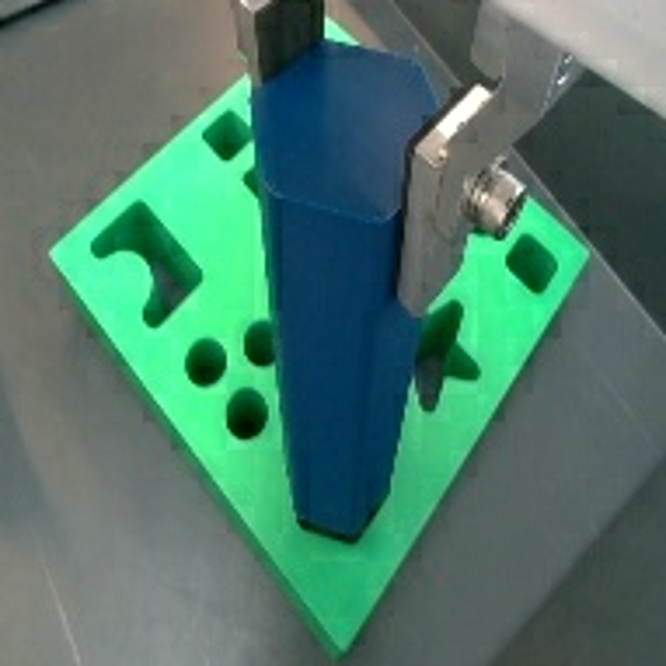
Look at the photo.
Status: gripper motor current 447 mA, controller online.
Is the board at pixel x=535, y=266 nearer than 19 centimetres to the camera or not? True or false?
=> False.
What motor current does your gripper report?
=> The gripper motor current is 447 mA.
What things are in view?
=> Blue block, green board with holes, metal gripper fingers, grey surface
Based on this photo, what's the distance between the surface at x=427, y=155 and the board at pixel x=535, y=266? Roughly is fine. Don't use digits.
=> Twenty-seven centimetres.
Report the depth value at the surface at x=427, y=155. Roughly is fine. Don't use digits.
=> Ten centimetres.
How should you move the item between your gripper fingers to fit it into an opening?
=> Keep it upright, align its edges, lower gently
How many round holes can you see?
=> Three
what depth is the spot at pixel x=339, y=322 at
Roughly is fine. Don't use digits.
=> Fourteen centimetres.
